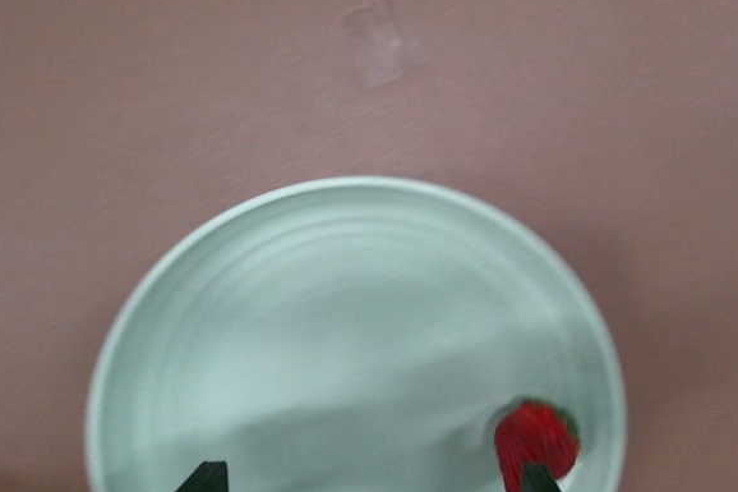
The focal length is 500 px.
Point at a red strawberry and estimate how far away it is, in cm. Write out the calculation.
Pixel: (538, 433)
Edges: (498, 455), (578, 436)
Size in pixels = √((578 - 498)² + (455 - 436)²) = 82 px
Real size ≈ 3.3 cm
Distance from the camera = focal length · real size / size in pixels = 500 · 3.3 / 82 = 20.1 cm
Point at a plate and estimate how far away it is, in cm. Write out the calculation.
Pixel: (331, 341)
Edges: (93, 382), (621, 382)
Size in pixels = 621 - 93 = 528 px
Real size ≈ 19.3 cm
Distance from the camera = focal length · real size / size in pixels = 500 · 19.3 / 528 = 18.3 cm
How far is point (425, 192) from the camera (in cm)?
17.4
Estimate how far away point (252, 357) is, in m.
0.198
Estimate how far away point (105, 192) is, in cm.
18.9
